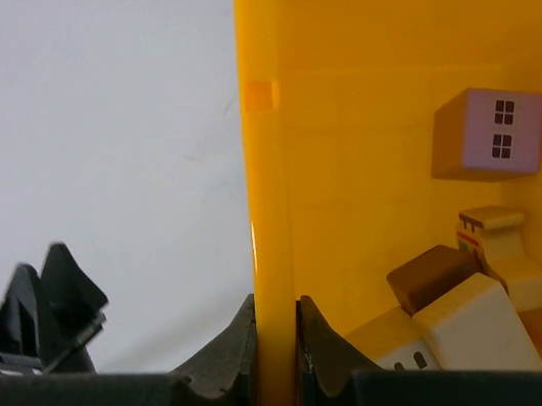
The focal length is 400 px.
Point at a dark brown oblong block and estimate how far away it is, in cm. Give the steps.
Position in the image: (429, 275)
Edges: (420, 255), (445, 293)
Size in pixels = √((445 − 420)² + (293 − 255)²) = 45 px
Actual size ≈ 2.4 cm
Distance from the camera = focal length × actual size ÷ size in pixels = 400 × 2.4 ÷ 45 = 21.3 cm
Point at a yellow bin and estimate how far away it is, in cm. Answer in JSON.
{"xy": [347, 72], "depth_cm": 20.3}
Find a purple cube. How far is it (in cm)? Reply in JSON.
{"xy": [488, 129], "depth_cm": 18.3}
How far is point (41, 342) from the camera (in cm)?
32.5
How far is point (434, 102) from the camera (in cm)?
20.6
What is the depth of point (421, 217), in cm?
21.1
